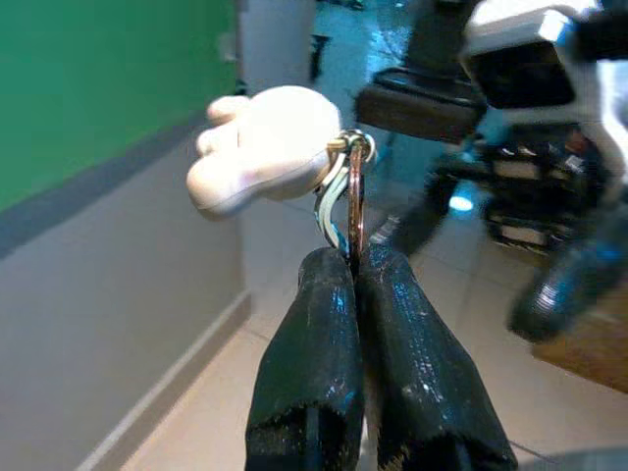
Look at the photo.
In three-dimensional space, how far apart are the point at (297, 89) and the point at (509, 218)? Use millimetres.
~129 millimetres

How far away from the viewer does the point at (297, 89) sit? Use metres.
~0.112 metres

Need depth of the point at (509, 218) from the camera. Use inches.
~7.5 inches

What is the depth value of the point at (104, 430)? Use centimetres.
~72.6 centimetres

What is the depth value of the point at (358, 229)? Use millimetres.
~99 millimetres

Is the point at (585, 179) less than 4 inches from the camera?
no

